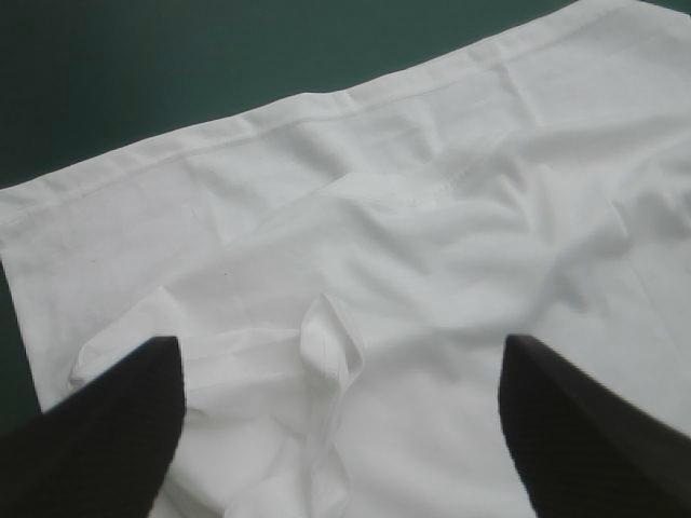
1. Distance between end-effector fingertips and the T-shirt @ 432,216?
(A) 25.7 cm
(B) 13.0 cm
(A)
